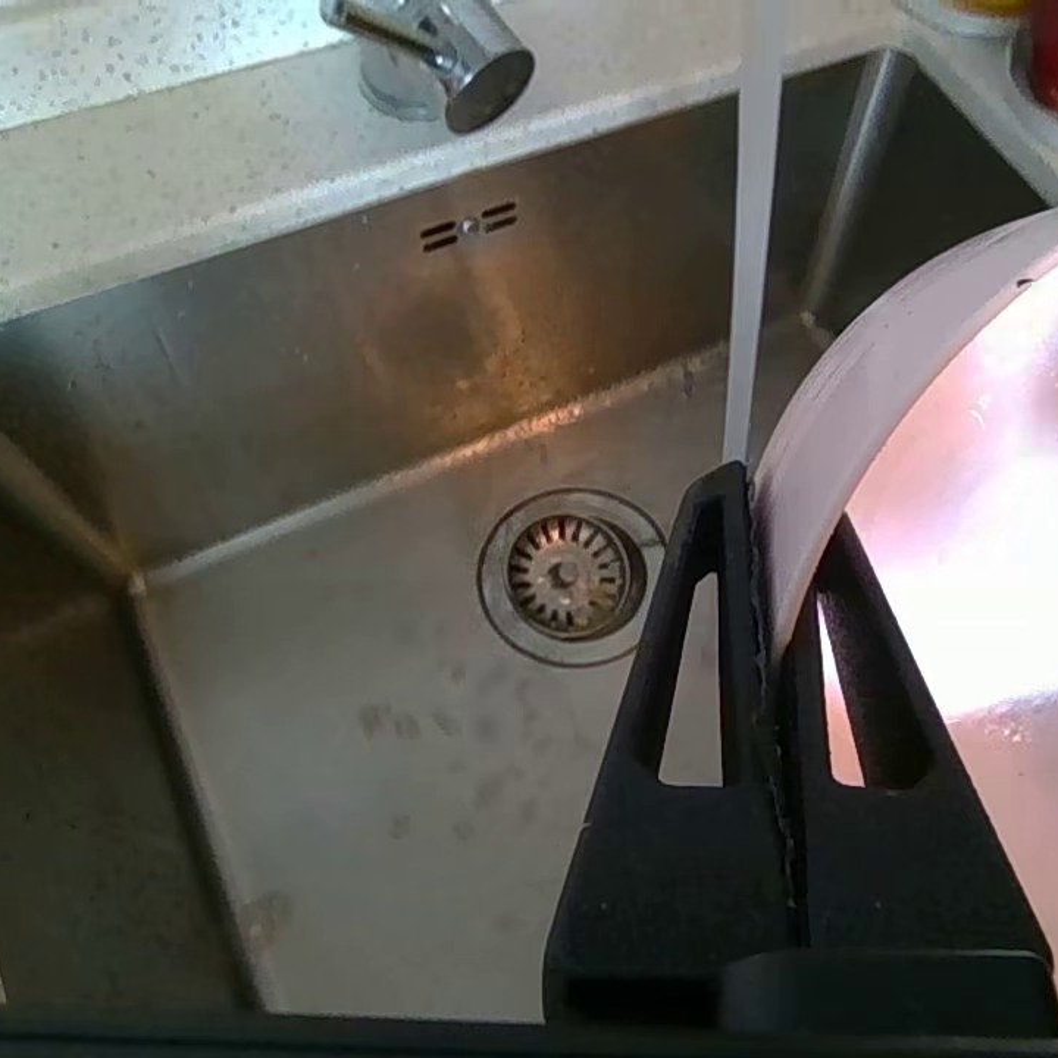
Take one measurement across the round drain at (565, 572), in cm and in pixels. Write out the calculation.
True size ~ 11.1 cm
Edges: (540, 658), (591, 491)
Apparent size = sqrt((591 - 540)**2 + (658 - 491)**2) = 175 px
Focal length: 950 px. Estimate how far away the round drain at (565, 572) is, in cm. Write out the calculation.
Depth = focal length * true size / apparent size = 950 * 11.1 / 175 = 60.3 cm
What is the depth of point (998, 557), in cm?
19.1
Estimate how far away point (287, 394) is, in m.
0.49
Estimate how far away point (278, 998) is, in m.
0.46
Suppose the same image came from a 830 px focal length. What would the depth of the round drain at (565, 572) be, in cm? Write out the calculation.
Depth = focal length * true size / apparent size = 830 * 11.1 / 175 = 52.6 cm
